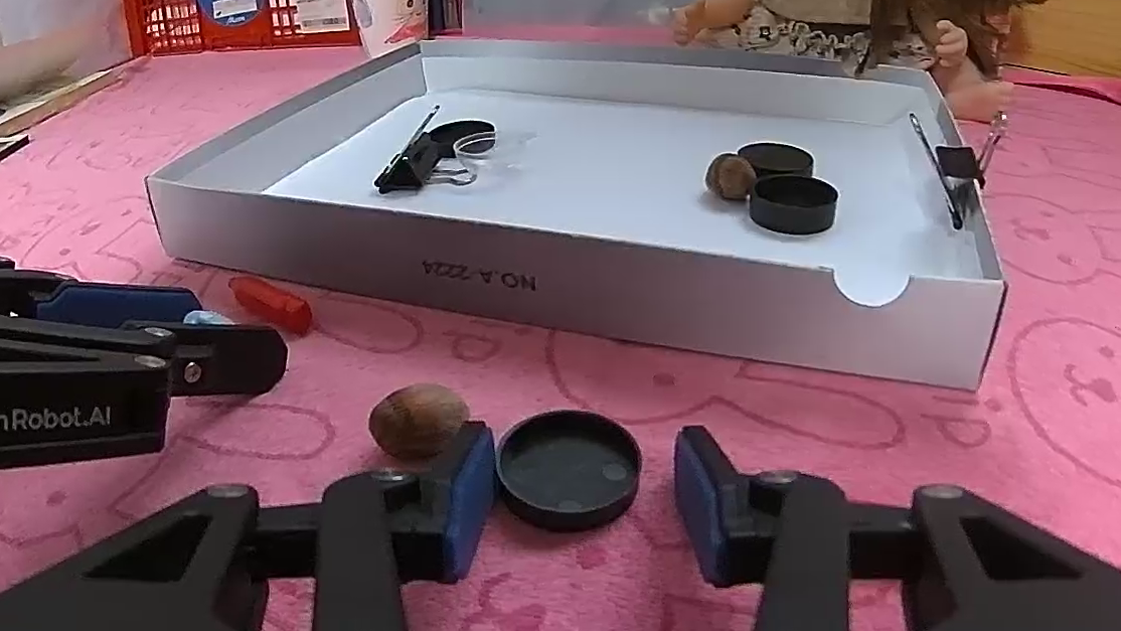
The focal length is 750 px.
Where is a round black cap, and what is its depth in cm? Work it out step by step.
Pixel: (570, 469)
Edges: (569, 410), (569, 532)
Size in the image = 532 - 410 = 122 px
True size ~ 2.7 cm
Depth = focal length * true size / size in the image = 750 * 2.7 / 122 = 16.6 cm
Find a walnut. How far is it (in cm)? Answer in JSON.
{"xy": [419, 422], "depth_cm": 17.1}
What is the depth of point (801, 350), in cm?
20.1
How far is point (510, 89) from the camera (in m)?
0.44
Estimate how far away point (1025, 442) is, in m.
0.17
